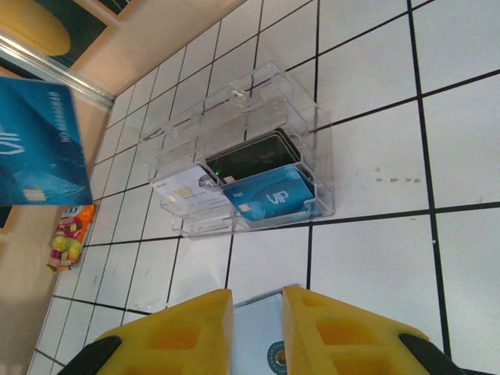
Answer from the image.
Query: Which edge of the white card seen at (184, 187), right or left as the camera sees it, should a person grab to hold it at the end farthest from the gripper?
Result: left
Query: If a hook dragged the blue card seen at (39, 148) horizontally until it reached the nearer side edge of the picture, would it move left or right?
Result: left
Query: Camera's-eye view: which sideways move, right or left, would risk hitting the blue card seen at (39, 148)?
Result: left
